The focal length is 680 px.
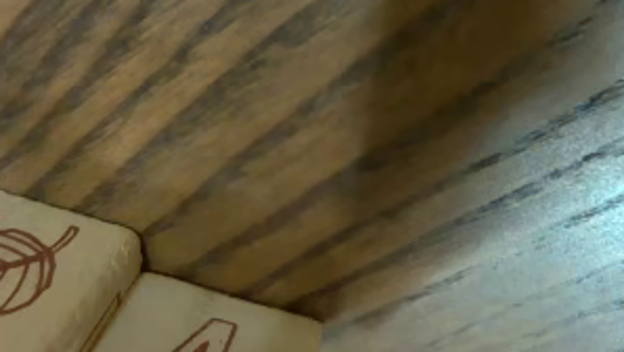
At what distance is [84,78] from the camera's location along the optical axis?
0.093 m

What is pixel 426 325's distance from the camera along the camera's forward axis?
0.341ft

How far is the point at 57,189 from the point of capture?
0.342ft

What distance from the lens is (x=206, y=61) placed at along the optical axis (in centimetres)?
8.8

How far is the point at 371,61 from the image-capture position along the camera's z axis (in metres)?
0.083

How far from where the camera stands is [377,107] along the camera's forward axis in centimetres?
8.6

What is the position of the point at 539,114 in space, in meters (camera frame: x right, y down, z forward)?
(0.028, -0.008, 0.082)

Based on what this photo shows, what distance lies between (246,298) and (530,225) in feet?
0.150

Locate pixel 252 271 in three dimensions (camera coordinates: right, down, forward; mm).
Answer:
(-9, 15, 105)

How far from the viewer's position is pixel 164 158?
9.7 centimetres

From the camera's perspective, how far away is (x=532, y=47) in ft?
0.256

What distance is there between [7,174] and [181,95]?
1.33 inches

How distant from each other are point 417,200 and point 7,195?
63 mm

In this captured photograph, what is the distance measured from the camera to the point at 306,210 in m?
0.097

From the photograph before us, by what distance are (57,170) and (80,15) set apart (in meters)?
0.026

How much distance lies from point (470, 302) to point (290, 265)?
2.8 cm

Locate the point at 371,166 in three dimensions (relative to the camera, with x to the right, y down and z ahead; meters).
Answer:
(0.008, -0.001, 0.091)

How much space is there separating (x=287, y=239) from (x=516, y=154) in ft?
0.115
